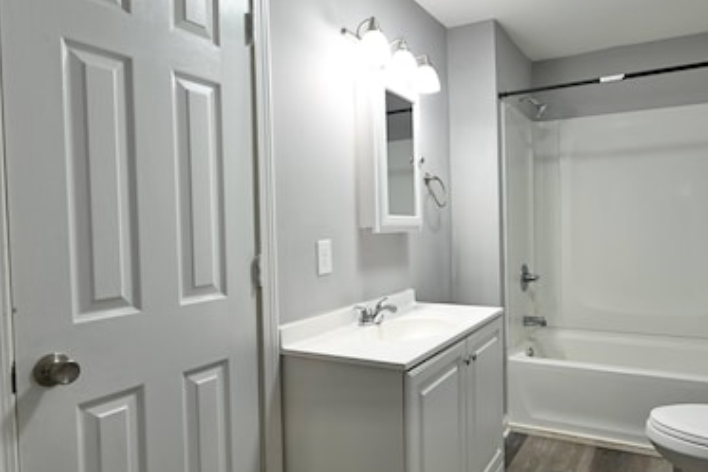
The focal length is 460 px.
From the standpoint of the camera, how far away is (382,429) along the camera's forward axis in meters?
1.34

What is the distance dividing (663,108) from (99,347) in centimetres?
326

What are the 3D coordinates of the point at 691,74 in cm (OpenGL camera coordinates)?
(223, 106, -268)

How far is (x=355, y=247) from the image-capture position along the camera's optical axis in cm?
191

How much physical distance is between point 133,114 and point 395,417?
1.04m

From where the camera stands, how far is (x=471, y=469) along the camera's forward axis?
67.3 inches

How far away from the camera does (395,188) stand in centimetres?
205

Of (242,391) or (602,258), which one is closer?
(242,391)

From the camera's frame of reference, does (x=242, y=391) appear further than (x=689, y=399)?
No

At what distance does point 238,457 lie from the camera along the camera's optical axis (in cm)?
142

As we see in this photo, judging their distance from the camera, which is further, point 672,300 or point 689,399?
point 672,300

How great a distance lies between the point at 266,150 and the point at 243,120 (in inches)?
4.4

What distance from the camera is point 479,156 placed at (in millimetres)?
2587

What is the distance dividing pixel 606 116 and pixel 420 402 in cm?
257

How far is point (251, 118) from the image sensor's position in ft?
4.87

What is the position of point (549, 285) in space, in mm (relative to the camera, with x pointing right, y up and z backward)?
(1445, -361, -3149)

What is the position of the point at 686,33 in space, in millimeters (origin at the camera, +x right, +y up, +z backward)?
(2134, 1302, -2622)

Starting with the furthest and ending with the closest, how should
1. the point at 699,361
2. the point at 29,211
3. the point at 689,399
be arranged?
the point at 699,361, the point at 689,399, the point at 29,211

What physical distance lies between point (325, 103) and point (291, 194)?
1.32ft

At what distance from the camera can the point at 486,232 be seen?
2.56 meters

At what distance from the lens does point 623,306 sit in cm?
290

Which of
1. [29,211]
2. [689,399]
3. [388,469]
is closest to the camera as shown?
[29,211]

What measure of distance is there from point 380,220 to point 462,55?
134 cm
